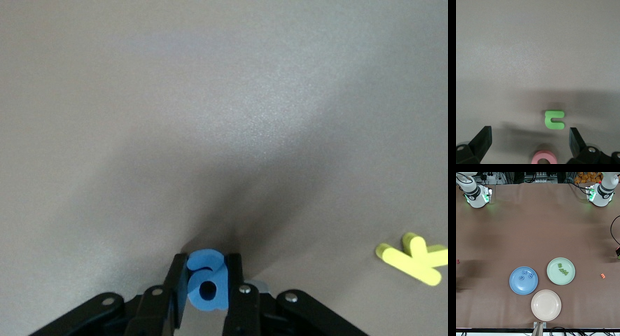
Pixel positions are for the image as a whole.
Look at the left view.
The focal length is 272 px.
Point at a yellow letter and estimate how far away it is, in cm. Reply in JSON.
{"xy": [412, 257], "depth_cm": 14.2}
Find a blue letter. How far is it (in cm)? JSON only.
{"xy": [206, 282], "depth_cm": 14.6}
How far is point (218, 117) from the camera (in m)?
0.151
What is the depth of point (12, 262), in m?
0.165
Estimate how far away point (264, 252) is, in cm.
15.5
